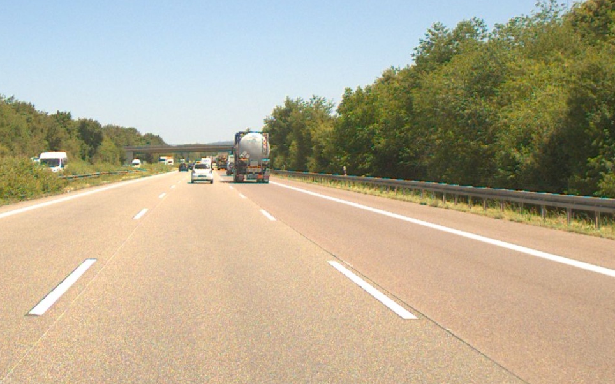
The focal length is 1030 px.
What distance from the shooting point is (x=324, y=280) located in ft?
44.9

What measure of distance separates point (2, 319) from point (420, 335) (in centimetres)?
399

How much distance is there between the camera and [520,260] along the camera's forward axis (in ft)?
55.8

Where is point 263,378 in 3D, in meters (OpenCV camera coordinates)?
(-0.32, 1.26, 7.32)

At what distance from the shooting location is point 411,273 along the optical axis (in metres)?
14.7

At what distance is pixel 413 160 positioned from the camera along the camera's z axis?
76142mm

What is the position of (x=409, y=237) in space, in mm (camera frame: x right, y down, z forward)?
(2087, 892, 21487)

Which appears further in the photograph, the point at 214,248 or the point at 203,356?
the point at 214,248

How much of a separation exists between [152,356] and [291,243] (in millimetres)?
11653

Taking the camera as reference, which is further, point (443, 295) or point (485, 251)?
point (485, 251)

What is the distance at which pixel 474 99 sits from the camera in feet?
179

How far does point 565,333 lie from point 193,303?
12.7ft

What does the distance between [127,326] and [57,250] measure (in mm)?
8396

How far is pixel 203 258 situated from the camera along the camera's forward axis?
16.5 meters

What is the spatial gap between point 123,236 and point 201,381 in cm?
1357

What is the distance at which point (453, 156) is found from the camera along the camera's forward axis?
61.4 metres

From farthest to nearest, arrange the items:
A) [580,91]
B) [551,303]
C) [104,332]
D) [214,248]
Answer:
1. [580,91]
2. [214,248]
3. [551,303]
4. [104,332]

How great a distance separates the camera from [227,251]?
17963mm

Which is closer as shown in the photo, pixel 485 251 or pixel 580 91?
pixel 485 251

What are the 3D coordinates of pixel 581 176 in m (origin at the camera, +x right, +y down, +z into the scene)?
(9.65, -0.54, 37.49)

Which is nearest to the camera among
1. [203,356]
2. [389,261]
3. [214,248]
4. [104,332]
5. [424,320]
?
[203,356]

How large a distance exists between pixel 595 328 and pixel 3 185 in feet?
105

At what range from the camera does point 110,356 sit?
8.05 m
